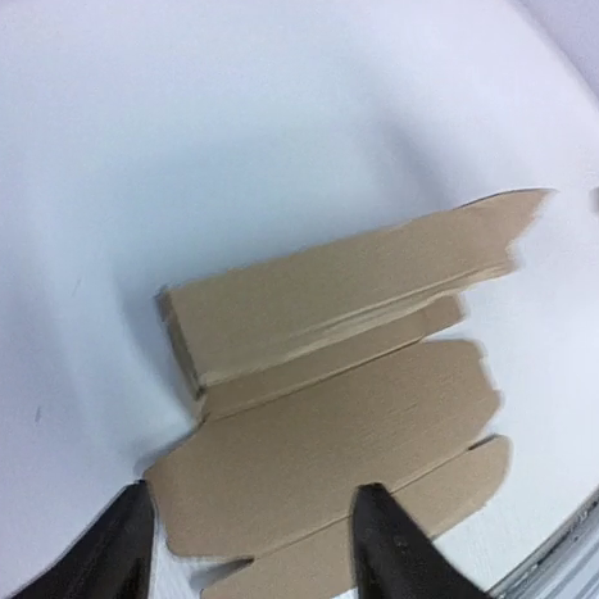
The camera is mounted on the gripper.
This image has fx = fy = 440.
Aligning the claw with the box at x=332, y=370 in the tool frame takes 5.4 centimeters to the right and 9.5 centimeters down.
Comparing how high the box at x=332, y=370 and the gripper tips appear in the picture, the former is higher.
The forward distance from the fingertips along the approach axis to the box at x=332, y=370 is 18.3 centimeters.
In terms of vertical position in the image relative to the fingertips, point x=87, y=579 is further down.
